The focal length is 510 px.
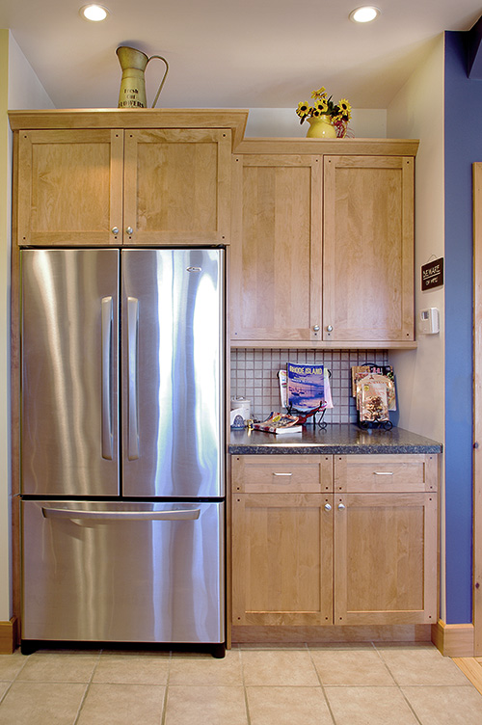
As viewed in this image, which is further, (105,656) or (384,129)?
(384,129)

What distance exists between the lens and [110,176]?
226cm

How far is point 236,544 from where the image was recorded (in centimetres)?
226

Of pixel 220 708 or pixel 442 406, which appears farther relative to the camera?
pixel 442 406

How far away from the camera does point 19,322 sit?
2.26m

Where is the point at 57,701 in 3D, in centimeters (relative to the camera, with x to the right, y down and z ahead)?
(-69, 128, 191)

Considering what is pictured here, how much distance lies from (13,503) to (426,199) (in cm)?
239

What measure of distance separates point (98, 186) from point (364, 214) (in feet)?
4.24

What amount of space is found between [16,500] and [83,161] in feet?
5.08

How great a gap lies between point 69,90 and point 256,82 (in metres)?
1.02

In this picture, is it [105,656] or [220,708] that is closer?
[220,708]

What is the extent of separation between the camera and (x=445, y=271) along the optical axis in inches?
88.3

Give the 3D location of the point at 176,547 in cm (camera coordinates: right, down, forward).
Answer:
(-28, 80, 219)

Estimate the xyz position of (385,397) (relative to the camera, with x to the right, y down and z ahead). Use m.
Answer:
(0.78, 0.19, 2.74)

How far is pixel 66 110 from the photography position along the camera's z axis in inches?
88.1

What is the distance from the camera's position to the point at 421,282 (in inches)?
97.6

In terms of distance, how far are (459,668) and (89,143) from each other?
277cm

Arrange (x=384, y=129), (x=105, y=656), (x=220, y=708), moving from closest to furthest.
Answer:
(x=220, y=708) → (x=105, y=656) → (x=384, y=129)

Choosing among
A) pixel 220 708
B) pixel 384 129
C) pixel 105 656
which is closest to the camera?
pixel 220 708

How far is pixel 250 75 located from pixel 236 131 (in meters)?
0.50

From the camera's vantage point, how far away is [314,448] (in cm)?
225

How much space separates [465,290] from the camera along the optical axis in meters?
2.24

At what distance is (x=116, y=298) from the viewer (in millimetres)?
2191
